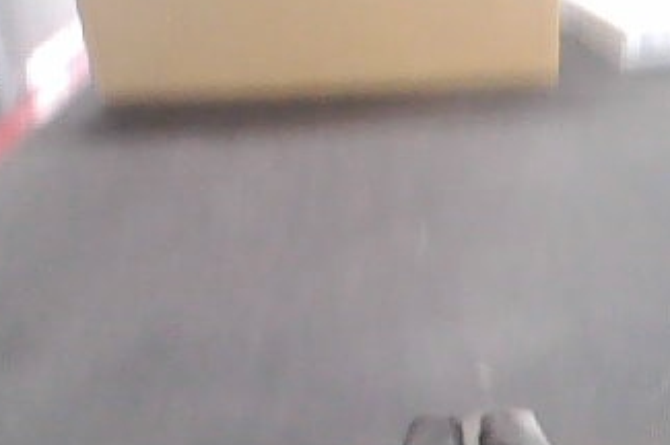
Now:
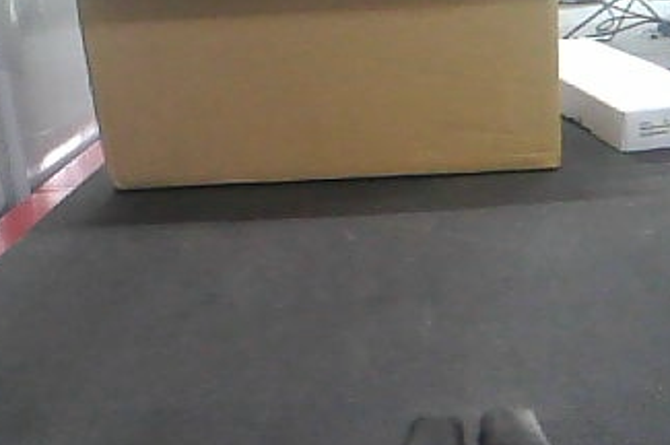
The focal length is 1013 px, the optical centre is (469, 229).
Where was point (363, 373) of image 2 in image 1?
[358, 296]
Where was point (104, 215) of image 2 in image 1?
[92, 128]
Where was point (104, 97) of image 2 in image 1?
[88, 7]
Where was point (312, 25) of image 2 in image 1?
out of view
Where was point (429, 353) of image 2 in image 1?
[425, 275]
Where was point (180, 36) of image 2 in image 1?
out of view
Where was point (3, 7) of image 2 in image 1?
out of view
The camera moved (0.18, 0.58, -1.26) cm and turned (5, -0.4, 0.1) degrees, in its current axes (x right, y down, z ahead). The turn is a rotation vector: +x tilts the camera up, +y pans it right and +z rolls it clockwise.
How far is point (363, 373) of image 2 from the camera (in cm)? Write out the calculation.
Match in image 1: (358, 296)
Lens distortion: small
Without the rotation = (358, 296) rotated by (-5, 0.4, -0.1) degrees = (364, 386)
Disparity in y = 386 − 373 = 13 px
Pixels from centre = 386 − 229 = 157 px
Depth = (focal length × move down − pixels from centre × move ahead) / disparity = (1013 × 0.58 − 157 × (-1.26)) / 13 = (587.54 − (-197.82)) / 13 = 785.36 / 13 = 60.4 cm
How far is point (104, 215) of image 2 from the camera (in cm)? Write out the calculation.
Match in image 1: (92, 128)
Lens distortion: small
Without the rotation = (92, 128) rotated by (-5, 0.4, -0.1) degrees = (102, 218)
Disparity in y = 218 − 215 = 3 px, too small to triangulate
Estimated depth ≈ 95.7 cm
